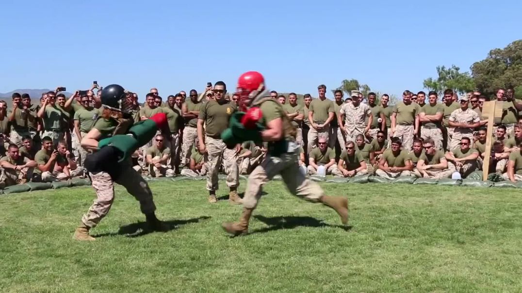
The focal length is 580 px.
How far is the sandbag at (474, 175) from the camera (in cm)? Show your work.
Edge pixels: (465, 177), (482, 179)
True size ≈ 35.0 cm
Apparent size = √((482 - 465)² + (179 - 177)²) = 17 px
Depth = focal length · true size / apparent size = 580 · 35.0 / 17 = 1194.1 cm
